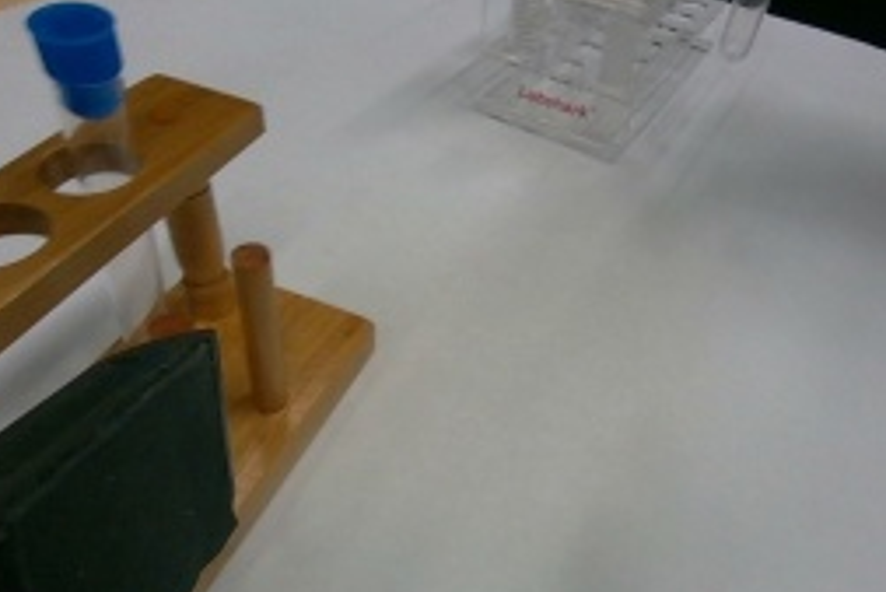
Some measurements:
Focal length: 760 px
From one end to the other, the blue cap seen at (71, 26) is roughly 23 mm.
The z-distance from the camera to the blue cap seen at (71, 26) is 157 mm.
